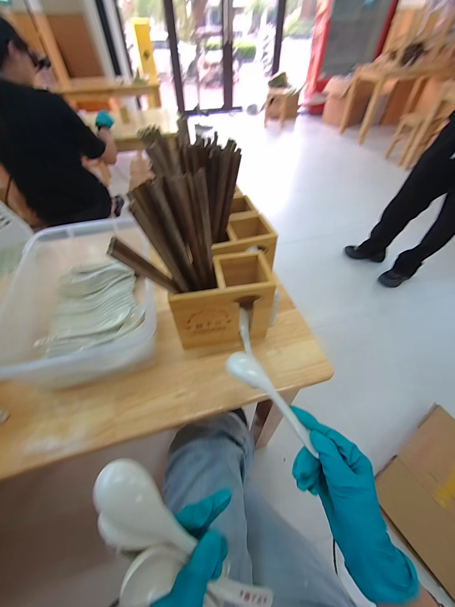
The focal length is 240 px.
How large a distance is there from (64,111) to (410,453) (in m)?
1.947

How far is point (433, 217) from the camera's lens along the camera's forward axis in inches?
49.85

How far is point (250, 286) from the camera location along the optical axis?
1.230ft

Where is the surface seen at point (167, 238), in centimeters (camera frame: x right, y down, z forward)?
(-9.0, -9.6, 35.8)

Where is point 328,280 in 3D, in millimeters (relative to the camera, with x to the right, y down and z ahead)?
(807, -187, 1908)

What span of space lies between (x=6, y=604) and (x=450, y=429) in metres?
1.663

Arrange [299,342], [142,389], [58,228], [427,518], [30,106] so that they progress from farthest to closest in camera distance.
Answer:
[30,106], [427,518], [58,228], [299,342], [142,389]

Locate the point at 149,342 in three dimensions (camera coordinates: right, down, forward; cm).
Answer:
(-13.9, 6.9, 42.5)

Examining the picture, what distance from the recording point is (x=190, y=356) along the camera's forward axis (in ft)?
1.486

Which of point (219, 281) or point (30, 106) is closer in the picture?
point (219, 281)

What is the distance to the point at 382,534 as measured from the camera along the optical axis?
0.245 meters

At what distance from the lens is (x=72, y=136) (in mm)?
1076

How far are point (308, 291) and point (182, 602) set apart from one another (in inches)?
77.66

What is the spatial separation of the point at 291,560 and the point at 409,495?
2.401ft

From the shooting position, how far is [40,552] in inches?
33.40

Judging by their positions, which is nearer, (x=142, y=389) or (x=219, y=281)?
(x=219, y=281)

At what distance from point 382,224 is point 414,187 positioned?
26.9cm

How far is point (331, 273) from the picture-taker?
1.900m

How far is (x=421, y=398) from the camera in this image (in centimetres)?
144.2

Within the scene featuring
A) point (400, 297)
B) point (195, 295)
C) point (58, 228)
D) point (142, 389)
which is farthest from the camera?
point (400, 297)

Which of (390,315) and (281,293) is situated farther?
(390,315)

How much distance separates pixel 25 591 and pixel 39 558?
0.076 metres

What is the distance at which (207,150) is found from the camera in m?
0.384
